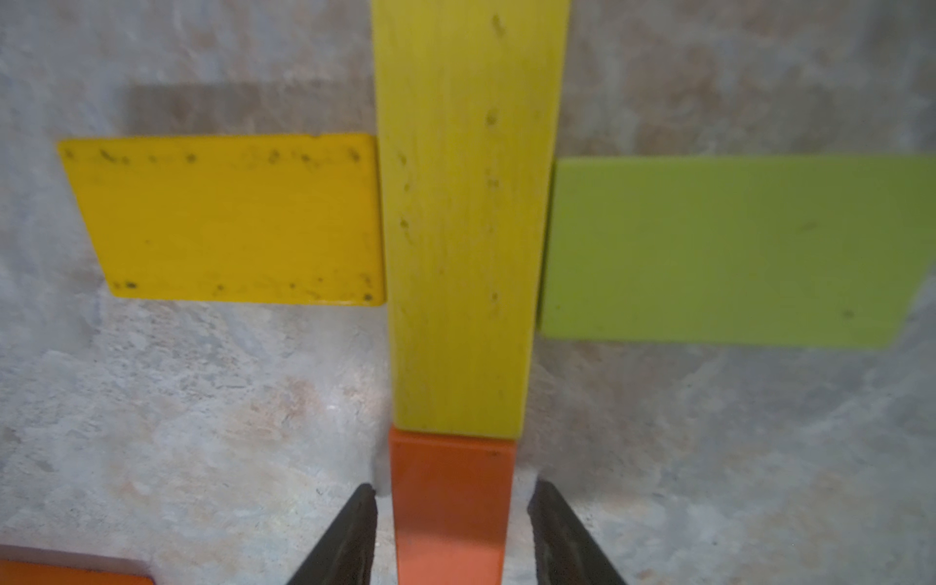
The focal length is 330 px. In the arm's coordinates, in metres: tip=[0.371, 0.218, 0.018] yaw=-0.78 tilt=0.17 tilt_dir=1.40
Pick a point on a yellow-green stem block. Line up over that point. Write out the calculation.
Yellow-green stem block: at (466, 228)
Where the gripper would land: (455, 497)
Offset right in the image: about 0.002 m
Offset up in the image: about 0.072 m
Image right, in the arm's axes = (cos(yaw), sin(yaw)) = (cos(-0.78), sin(-0.78)) = (0.711, -0.703)
Image up, in the arm's axes = (-sin(yaw), cos(yaw)) = (0.703, 0.711)
Move = offset right * image right + offset up * image up = 0.002 * (0.711, -0.703) + 0.072 * (0.703, 0.711) = (0.052, 0.050) m
Goal = tip + move = (0.371, 0.218) + (0.052, 0.050) = (0.423, 0.268) m
Distance to move = sqrt(0.052^2 + 0.050^2) = 0.072 m
Lined up already (within 0.02 m)? 0.072 >= 0.02, so no
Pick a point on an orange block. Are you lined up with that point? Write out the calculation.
Orange block: at (451, 456)
Where the gripper would land: (455, 497)
Offset right in the image: about 0.000 m
Offset up in the image: about 0.027 m
Image right, in the arm's axes = (cos(yaw), sin(yaw)) = (cos(-0.78), sin(-0.78)) = (0.711, -0.703)
Image up, in the arm's axes = (-sin(yaw), cos(yaw)) = (0.703, 0.711)
Move = offset right * image right + offset up * image up = 0.000 * (0.711, -0.703) + 0.027 * (0.703, 0.711) = (0.019, 0.019) m
Goal = tip + move = (0.371, 0.218) + (0.019, 0.019) = (0.390, 0.237) m
Distance to move = sqrt(0.019^2 + 0.019^2) = 0.027 m
Lined up (within 0.02 m)? 0.027 >= 0.02, so no
